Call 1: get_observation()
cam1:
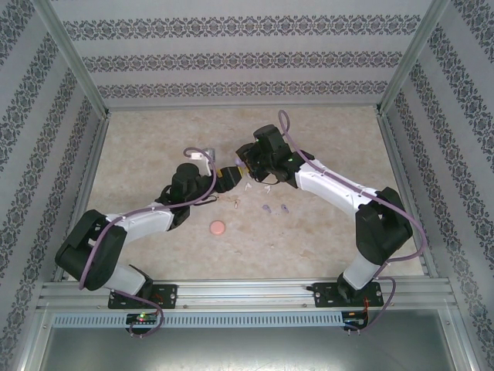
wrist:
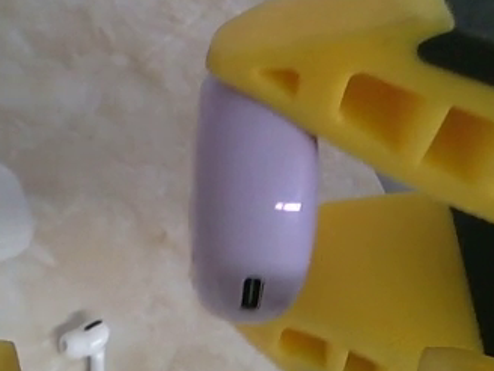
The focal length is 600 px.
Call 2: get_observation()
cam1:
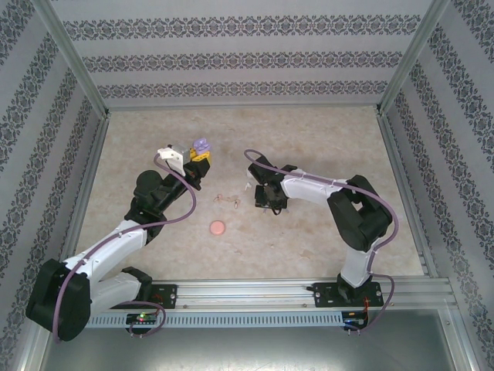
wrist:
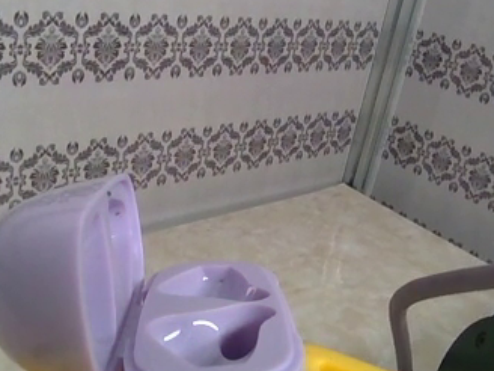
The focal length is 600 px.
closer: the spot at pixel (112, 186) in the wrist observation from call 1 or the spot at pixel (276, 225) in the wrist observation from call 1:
The spot at pixel (276, 225) in the wrist observation from call 1
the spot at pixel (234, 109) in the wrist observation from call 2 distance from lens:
73.5 centimetres
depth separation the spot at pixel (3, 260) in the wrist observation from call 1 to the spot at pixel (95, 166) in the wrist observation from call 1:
8.3 centimetres
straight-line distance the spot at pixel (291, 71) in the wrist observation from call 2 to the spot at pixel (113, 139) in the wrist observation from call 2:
26.5 centimetres
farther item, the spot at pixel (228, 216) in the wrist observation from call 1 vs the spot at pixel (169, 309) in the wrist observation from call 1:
The spot at pixel (169, 309) in the wrist observation from call 1
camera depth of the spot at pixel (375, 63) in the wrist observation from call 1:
8.0 centimetres
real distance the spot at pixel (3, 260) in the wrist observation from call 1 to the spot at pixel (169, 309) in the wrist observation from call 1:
10.6 centimetres
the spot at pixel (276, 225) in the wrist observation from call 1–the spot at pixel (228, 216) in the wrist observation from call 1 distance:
0.8 centimetres
